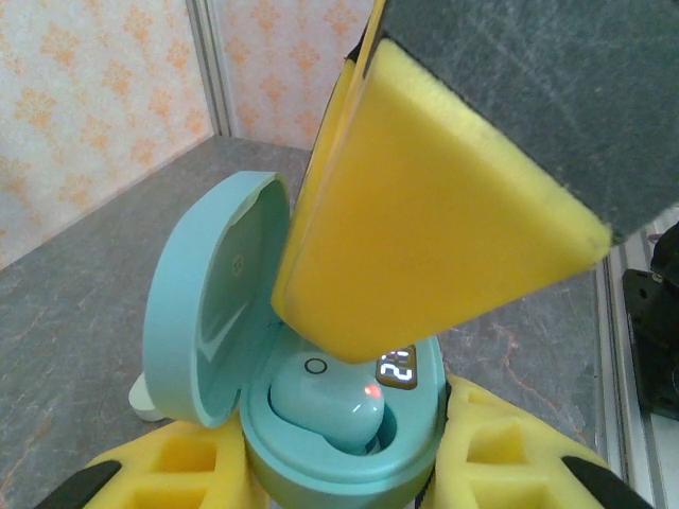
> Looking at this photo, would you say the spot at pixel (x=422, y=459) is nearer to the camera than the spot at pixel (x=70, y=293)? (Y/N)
Y
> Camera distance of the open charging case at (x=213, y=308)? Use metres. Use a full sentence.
The z-distance from the camera to the open charging case at (x=213, y=308) is 0.080 metres.
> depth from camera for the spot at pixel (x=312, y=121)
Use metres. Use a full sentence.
In camera coordinates, the spot at pixel (x=312, y=121) has a depth of 0.812 metres.
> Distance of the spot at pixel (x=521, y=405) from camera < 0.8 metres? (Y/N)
Y
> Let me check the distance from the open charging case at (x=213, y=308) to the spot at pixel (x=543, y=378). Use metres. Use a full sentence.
The distance from the open charging case at (x=213, y=308) to the spot at pixel (x=543, y=378) is 0.404 metres.
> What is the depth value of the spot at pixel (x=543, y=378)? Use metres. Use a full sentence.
As far as I can tell, the spot at pixel (x=543, y=378) is 0.399 metres from the camera.
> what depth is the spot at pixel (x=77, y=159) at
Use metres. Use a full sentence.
From where the picture was taken, the spot at pixel (x=77, y=159) is about 0.624 metres away.
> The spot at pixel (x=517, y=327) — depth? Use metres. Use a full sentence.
The distance between the lens and the spot at pixel (x=517, y=327) is 0.449 metres.
